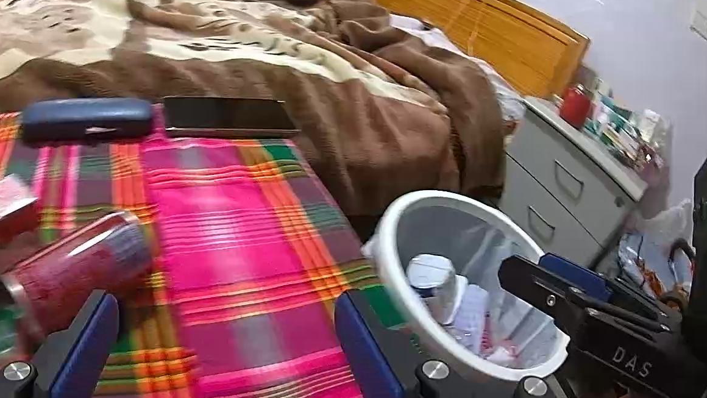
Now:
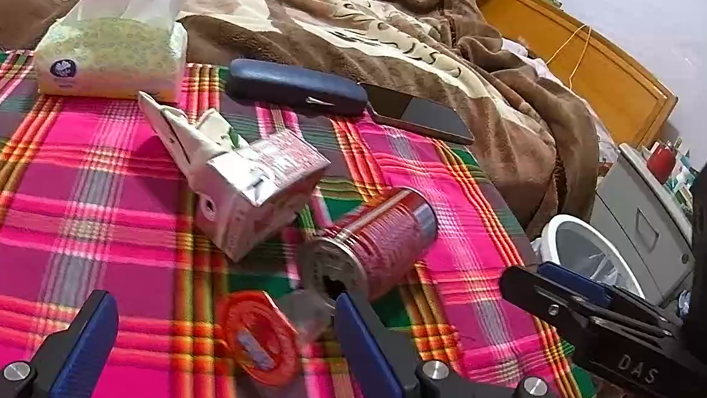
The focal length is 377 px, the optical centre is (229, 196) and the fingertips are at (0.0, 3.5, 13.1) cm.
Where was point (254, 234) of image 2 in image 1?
out of view
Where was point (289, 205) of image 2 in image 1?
[19, 243]
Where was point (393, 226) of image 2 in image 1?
[69, 256]
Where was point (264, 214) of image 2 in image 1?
out of view
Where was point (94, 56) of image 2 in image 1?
out of view
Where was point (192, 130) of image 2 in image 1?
out of view
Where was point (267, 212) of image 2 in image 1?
out of view
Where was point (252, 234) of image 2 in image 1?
out of view
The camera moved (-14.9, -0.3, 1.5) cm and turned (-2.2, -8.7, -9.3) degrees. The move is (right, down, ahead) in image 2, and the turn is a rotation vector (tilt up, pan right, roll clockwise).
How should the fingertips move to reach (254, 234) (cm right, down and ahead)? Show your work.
Match in image 1: out of view, so can't triangulate
Depth: about 21.0 cm
Right of the camera = (x - centre x) * depth / focal length = (254 - 229) * 21.0 / 377 = 1.4 cm
Down from the camera = (y - centre y) * depth / focal length = (234 - 196) * 21.0 / 377 = 2.1 cm
From the fingertips = (right, down, depth) - fingertips = (1.4, 2.1, 21.0) - (0.0, 3.5, 13.1) = (1.4, -1.4, 7.9) cm
If I closed now, would that point be between the fingertips? no
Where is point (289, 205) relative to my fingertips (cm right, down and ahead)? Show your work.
Match in image 1: (19, 243)
Lens distortion: too large to triangulate
Depth: about 21.9 cm
Right of the camera = (x - centre x) * depth / focal length = (289 - 229) * 21.9 / 377 = 3.5 cm
Down from the camera = (y - centre y) * depth / focal length = (205 - 196) * 21.9 / 377 = 0.5 cm
From the fingertips = (right, down, depth) - fingertips = (3.5, 0.5, 21.9) - (0.0, 3.5, 13.1) = (3.5, -3.0, 8.8) cm
If I closed now, would that point be between the fingertips? no
